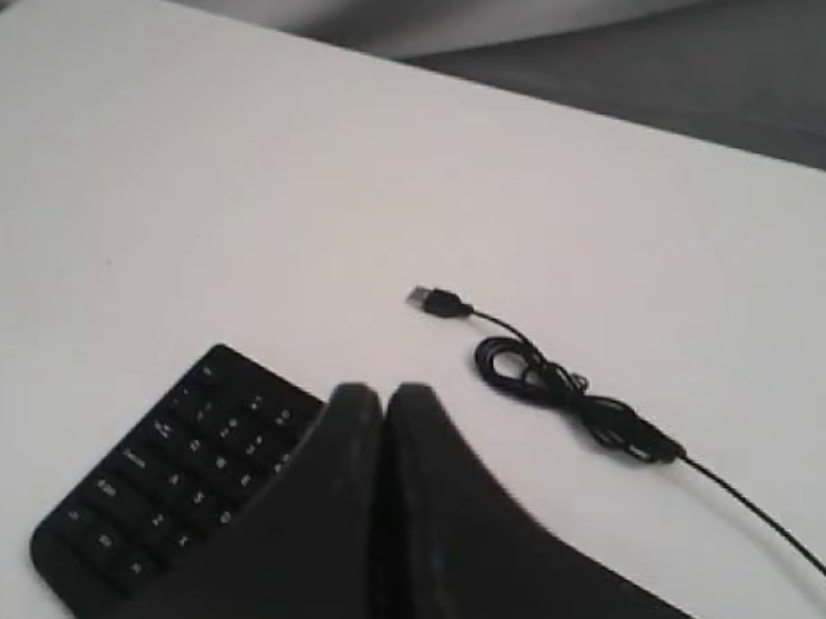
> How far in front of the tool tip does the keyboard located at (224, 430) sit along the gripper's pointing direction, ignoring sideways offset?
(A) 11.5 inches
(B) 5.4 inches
(A)
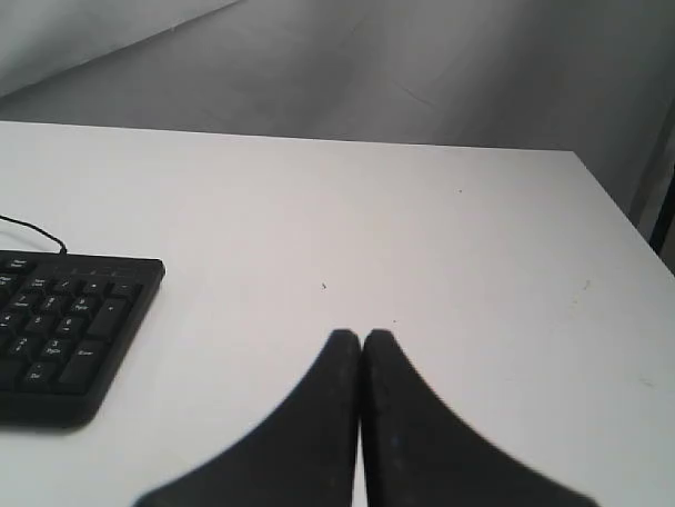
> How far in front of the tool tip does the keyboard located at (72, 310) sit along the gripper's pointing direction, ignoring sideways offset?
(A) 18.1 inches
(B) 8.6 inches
(B)
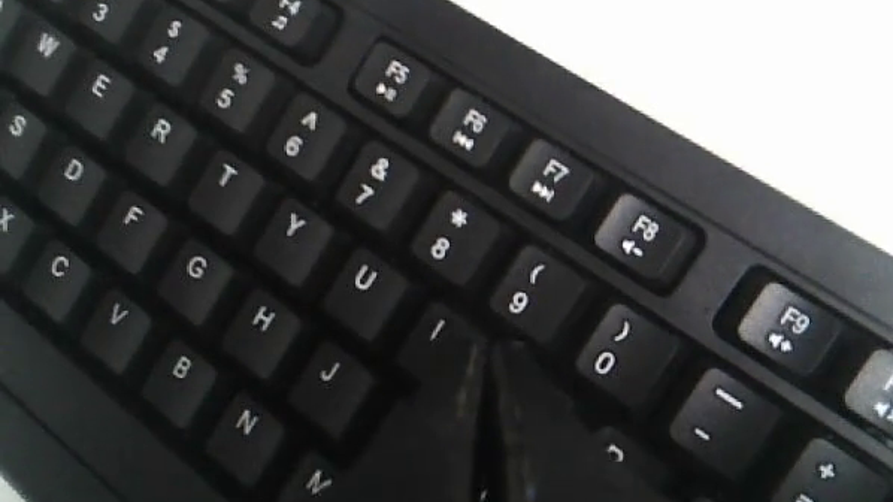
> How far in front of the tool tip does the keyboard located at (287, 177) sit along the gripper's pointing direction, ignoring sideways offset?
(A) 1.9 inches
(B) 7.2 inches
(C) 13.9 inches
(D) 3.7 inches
(A)
